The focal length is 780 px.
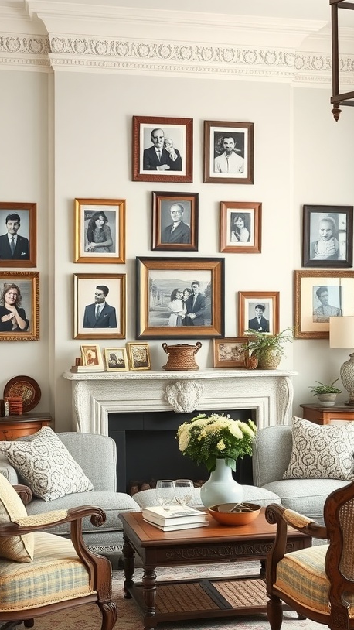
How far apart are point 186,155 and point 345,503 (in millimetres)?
4038

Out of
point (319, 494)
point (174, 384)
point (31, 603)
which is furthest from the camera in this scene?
point (174, 384)

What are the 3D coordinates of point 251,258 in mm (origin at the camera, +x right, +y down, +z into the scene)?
(645, -484, 6734)

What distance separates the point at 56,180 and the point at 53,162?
0.17m

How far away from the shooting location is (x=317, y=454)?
5.64 metres

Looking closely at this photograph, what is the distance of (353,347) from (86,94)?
3032mm

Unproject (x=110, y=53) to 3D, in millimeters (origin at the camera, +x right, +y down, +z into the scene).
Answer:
(-546, -2161, 6469)

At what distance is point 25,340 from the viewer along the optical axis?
6479mm

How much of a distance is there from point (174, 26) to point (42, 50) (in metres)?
1.11

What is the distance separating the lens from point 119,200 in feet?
21.2

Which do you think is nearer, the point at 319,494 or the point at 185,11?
the point at 319,494

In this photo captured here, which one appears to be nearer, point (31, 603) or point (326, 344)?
point (31, 603)

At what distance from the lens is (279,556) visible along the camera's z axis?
3.77m

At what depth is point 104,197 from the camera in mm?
6472

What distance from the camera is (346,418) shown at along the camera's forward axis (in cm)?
653

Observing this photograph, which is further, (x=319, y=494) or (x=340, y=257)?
(x=340, y=257)

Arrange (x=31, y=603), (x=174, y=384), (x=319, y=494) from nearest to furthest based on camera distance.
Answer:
1. (x=31, y=603)
2. (x=319, y=494)
3. (x=174, y=384)

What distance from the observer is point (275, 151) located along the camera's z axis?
6765 millimetres

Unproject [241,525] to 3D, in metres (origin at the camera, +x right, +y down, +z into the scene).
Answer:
(0.36, 1.16, 4.27)

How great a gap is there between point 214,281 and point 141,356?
0.90 meters

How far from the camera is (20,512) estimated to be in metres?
3.60

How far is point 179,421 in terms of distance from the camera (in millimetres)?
6494

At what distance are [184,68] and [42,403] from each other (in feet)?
10.0
